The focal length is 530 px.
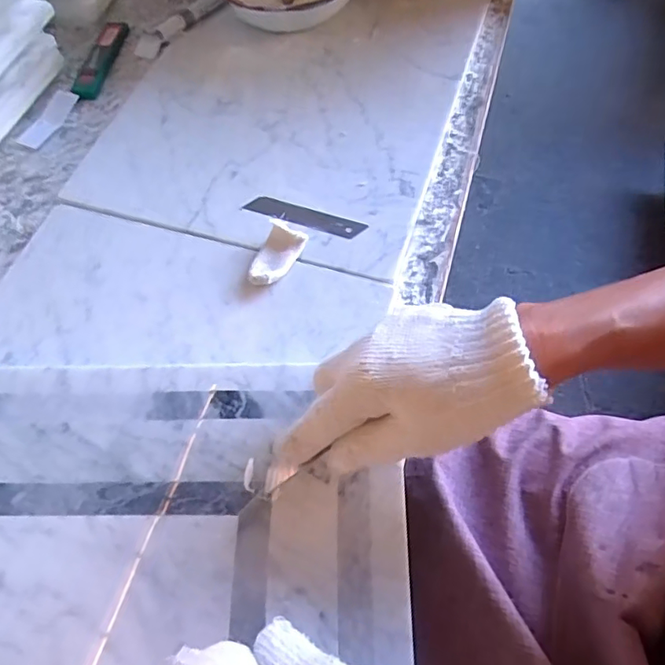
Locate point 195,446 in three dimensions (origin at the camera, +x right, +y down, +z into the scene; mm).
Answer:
(-88, 73, 339)

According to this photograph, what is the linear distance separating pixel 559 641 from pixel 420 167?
14.91 inches

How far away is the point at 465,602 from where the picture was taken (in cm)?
37.4

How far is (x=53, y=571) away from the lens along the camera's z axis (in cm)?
30.8

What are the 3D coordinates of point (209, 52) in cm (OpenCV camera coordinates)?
(-12.7, -28.9, 54.6)

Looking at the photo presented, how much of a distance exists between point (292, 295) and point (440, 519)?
20.4cm

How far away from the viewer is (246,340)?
390 millimetres

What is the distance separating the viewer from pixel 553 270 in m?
1.326

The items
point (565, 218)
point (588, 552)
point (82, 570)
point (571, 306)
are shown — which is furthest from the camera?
point (565, 218)

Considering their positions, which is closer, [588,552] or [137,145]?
[588,552]

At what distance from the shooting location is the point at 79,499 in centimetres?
32.8

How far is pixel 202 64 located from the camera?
0.539 m

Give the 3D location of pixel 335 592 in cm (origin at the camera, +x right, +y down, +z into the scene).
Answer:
(0.2, 14.6, 29.8)

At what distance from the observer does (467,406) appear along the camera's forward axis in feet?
0.856

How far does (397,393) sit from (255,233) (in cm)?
22.3

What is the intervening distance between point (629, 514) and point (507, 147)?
130.0cm

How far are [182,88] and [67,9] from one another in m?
0.176

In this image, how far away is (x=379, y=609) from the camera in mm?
296

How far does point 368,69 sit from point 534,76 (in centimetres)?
125.2

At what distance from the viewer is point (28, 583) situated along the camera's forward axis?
0.305m

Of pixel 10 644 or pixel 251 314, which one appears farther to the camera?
pixel 251 314

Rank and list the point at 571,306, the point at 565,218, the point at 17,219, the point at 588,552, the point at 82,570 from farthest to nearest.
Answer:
the point at 565,218, the point at 17,219, the point at 588,552, the point at 82,570, the point at 571,306

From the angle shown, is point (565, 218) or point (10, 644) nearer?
point (10, 644)
